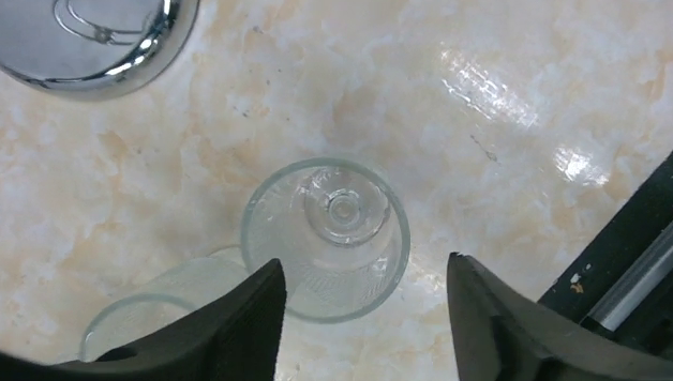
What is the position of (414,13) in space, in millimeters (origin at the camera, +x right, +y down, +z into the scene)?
(47, -107, 279)

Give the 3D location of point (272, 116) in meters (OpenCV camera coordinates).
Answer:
(-0.039, -0.046, 0.295)

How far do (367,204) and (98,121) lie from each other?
0.589ft

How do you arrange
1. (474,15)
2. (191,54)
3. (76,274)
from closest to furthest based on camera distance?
(474,15)
(191,54)
(76,274)

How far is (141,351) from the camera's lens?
0.080 m

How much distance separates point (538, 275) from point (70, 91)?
0.312 meters

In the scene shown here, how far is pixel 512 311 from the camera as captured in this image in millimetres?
93

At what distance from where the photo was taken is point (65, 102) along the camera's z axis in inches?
12.13

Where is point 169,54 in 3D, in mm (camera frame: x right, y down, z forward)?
(-102, -84, 296)

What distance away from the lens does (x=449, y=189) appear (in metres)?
0.287

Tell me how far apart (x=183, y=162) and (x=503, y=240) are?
21.0cm

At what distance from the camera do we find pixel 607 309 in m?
0.287

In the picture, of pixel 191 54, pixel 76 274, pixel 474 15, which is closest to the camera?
pixel 474 15

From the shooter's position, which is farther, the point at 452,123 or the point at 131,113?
the point at 131,113

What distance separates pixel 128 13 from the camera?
282 mm

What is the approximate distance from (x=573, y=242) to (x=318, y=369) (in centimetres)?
18.7

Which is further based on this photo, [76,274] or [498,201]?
[76,274]

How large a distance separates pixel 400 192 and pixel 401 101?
2.22 inches

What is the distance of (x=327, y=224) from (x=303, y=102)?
78 mm

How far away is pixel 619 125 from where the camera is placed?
0.891ft

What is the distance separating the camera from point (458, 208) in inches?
11.34

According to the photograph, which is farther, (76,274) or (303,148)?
(76,274)

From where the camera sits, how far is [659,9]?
0.263 metres
